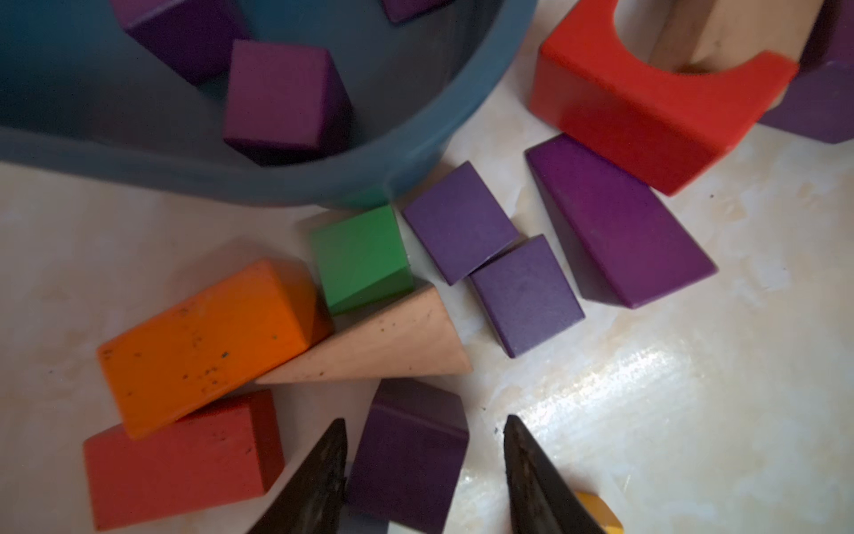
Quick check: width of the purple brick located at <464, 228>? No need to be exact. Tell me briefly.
About 1 in.
